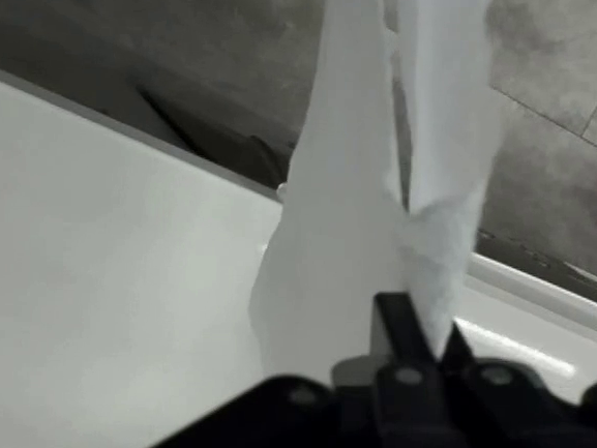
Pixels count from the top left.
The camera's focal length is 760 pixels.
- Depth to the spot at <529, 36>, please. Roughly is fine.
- 1.35 m
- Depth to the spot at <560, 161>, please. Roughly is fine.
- 1.43 m
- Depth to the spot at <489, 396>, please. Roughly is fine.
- 0.12 m
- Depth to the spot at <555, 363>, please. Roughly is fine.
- 0.40 m
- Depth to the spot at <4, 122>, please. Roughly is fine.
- 0.29 m
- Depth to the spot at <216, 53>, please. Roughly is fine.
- 1.20 m
